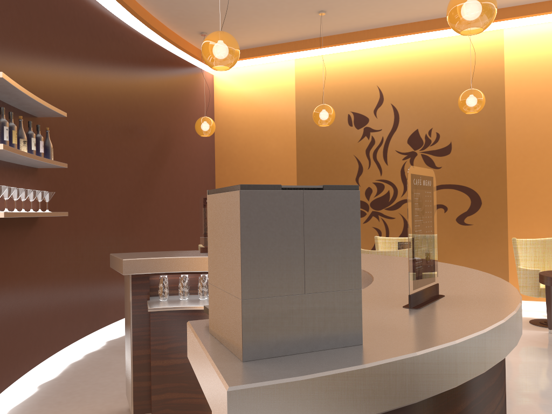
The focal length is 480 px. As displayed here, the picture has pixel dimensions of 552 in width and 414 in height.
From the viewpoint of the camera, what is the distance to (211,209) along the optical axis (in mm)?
1111

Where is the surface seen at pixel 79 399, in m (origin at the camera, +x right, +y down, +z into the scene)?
(-1.47, 1.44, 3.58)

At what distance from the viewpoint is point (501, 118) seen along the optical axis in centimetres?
668

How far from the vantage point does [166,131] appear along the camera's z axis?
7.00 meters

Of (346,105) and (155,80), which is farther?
(346,105)

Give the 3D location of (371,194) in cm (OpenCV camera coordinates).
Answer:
(147, -19, 736)

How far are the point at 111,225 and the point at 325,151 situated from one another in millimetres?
3560

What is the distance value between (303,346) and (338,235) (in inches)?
9.3

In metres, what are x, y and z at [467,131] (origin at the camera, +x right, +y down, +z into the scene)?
(2.73, -1.08, 6.84)

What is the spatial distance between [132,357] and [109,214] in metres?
2.86

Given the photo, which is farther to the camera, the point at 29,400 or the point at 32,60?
the point at 32,60

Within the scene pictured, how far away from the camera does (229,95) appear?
8295mm

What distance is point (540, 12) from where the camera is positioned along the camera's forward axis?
6104 mm

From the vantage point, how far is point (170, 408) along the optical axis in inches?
114

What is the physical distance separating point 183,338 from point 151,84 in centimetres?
466

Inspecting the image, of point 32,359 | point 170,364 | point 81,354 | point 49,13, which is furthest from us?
point 81,354

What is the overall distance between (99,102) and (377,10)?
370cm

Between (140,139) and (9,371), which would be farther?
(140,139)

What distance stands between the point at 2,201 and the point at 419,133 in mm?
5564

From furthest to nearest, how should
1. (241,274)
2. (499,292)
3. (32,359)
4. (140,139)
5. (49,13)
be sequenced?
(140,139) → (49,13) → (32,359) → (499,292) → (241,274)

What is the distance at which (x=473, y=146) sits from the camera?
22.4 feet

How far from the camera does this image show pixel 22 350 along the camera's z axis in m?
3.84

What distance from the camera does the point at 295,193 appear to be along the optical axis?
0.96 m
